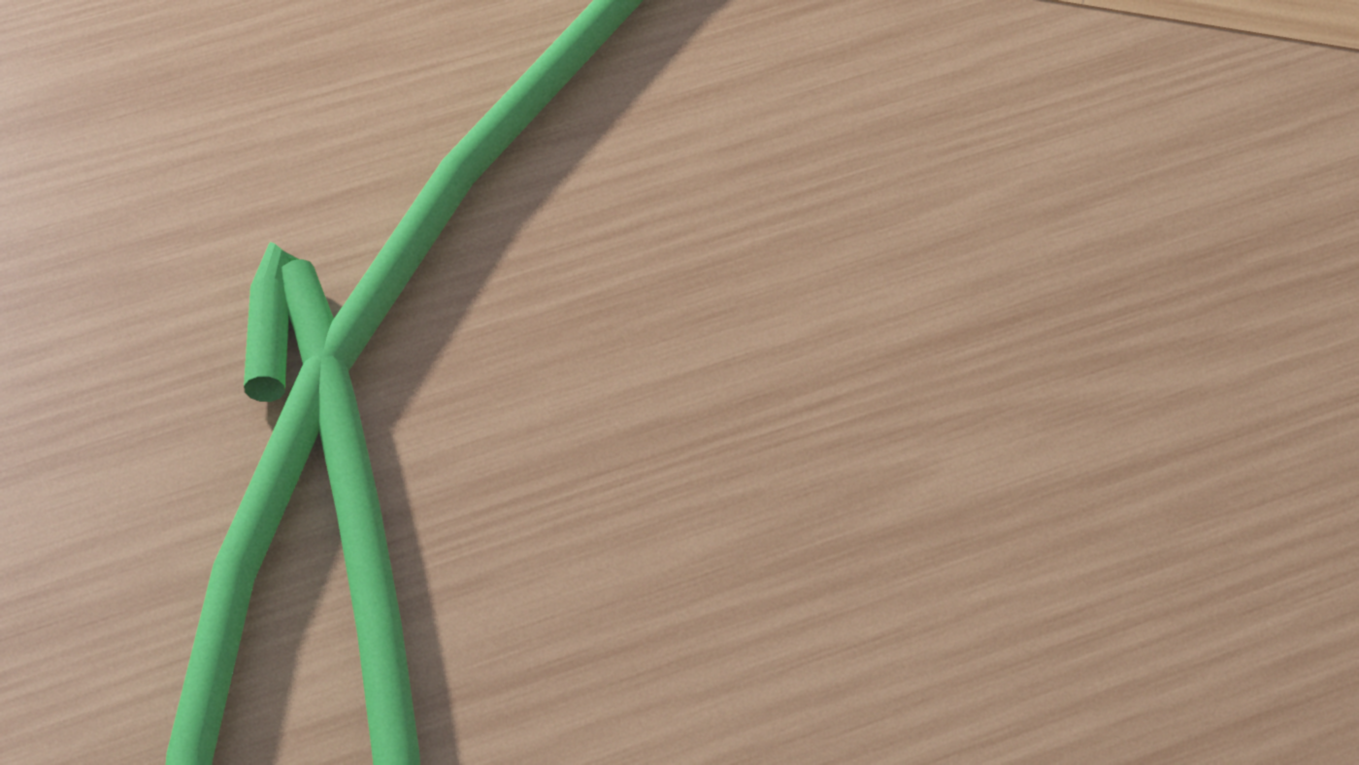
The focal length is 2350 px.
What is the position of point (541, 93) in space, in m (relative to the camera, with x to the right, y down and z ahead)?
(-0.021, -0.044, 0.358)

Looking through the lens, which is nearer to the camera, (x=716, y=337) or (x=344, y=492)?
(x=344, y=492)

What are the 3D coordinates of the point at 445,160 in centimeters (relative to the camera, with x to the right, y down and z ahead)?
(-3.5, -3.3, 34.9)

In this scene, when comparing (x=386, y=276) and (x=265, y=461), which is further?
(x=386, y=276)

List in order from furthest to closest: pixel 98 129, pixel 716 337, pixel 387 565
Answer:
pixel 98 129
pixel 716 337
pixel 387 565

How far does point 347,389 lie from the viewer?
322 mm

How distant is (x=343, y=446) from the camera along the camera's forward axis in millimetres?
314

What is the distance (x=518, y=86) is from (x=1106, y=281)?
93 millimetres

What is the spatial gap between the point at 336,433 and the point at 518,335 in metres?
0.03

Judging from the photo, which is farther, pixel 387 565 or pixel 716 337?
pixel 716 337

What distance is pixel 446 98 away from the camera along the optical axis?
14.40 inches

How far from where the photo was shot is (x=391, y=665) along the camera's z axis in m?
0.29

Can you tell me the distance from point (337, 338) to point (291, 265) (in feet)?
0.05

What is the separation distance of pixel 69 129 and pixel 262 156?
32 millimetres

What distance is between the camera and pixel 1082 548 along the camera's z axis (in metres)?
0.31

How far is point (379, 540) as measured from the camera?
305mm

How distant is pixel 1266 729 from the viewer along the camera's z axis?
0.29 metres

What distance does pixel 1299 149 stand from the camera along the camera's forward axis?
351mm

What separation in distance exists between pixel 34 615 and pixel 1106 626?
0.455 ft

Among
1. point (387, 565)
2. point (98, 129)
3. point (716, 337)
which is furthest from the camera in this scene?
point (98, 129)

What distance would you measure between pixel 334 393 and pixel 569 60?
0.07 meters

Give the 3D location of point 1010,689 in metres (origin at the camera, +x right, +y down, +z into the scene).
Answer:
(0.041, 0.038, 0.293)

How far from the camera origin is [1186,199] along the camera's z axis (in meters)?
0.34
